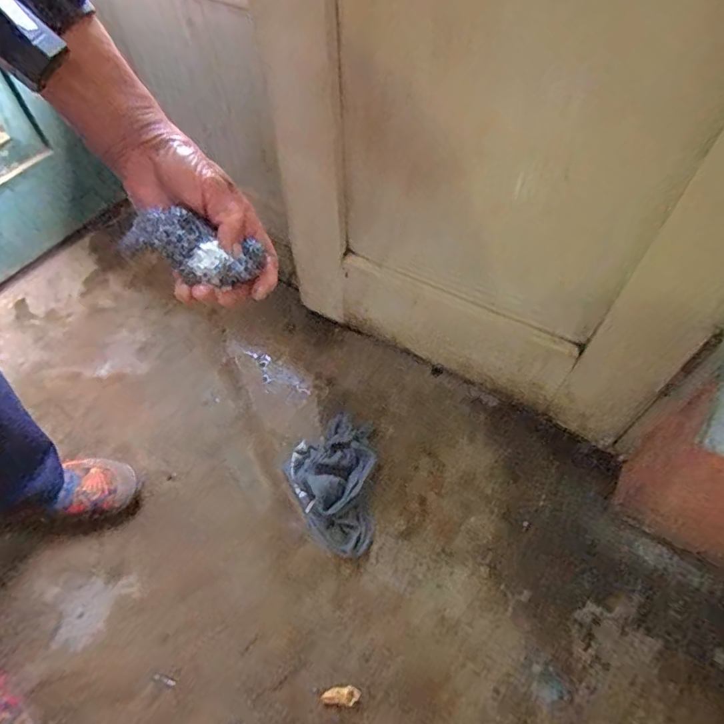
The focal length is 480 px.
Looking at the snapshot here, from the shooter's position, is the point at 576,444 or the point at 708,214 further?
the point at 576,444

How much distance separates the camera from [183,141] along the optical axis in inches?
12.95

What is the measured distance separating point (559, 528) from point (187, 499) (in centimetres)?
52.4

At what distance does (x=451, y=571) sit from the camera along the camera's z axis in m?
0.65

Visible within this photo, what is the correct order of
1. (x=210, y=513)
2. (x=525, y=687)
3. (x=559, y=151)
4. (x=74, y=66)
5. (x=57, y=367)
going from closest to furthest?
(x=74, y=66), (x=559, y=151), (x=525, y=687), (x=210, y=513), (x=57, y=367)

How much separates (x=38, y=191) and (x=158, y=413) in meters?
0.47

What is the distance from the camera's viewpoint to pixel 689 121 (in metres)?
0.38

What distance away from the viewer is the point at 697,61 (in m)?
0.34

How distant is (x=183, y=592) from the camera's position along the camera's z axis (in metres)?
0.62

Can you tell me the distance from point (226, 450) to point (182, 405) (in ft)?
0.38

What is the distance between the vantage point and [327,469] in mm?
693

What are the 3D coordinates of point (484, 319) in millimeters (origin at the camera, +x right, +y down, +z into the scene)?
(169, -59, 670)

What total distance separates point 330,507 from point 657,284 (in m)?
0.48

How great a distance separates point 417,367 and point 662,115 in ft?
1.58

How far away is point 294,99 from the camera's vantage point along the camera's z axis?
0.54 m

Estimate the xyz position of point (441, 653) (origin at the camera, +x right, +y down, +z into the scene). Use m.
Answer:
(0.095, 0.351, 0.584)

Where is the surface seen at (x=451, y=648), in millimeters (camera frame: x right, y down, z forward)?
(108, 347, 587)

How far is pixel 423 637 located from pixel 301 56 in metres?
0.67

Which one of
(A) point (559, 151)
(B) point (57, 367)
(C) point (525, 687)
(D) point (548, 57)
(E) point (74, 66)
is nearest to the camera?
(E) point (74, 66)

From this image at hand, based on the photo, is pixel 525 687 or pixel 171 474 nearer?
pixel 525 687

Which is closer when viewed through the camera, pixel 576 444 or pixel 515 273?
pixel 515 273

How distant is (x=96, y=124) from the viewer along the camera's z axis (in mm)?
315

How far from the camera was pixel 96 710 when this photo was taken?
55.8 cm
